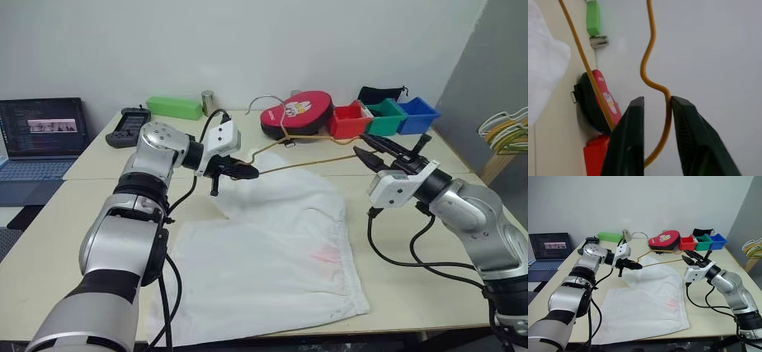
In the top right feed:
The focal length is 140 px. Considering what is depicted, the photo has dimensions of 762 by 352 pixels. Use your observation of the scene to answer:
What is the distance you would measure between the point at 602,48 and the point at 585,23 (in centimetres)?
14.0

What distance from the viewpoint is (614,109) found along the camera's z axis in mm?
510

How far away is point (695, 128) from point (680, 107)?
1.5 cm

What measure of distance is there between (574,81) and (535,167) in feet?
0.879

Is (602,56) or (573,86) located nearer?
(573,86)

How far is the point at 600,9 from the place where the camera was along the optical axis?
776 millimetres

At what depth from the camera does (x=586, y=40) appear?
0.683 m

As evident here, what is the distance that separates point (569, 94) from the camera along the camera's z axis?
42.3 centimetres

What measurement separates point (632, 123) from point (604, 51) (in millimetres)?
743

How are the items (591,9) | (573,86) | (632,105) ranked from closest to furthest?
(632,105) < (573,86) < (591,9)

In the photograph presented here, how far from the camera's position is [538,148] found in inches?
10.87

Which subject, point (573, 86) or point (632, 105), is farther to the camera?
point (573, 86)

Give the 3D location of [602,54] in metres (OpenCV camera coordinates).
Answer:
(-0.212, -0.172, 0.750)

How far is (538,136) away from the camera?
282 mm

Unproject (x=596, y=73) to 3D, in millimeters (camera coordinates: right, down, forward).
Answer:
(-164, -51, 499)

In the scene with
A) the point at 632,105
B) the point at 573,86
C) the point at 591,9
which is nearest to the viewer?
the point at 632,105

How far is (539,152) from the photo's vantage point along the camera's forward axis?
278 mm

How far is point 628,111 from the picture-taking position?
0.242 ft

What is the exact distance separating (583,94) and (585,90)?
0.014 meters

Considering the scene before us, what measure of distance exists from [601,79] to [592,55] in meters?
0.257

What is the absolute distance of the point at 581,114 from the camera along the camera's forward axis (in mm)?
474

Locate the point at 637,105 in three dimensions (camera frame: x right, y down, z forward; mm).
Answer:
(-3, 10, 79)
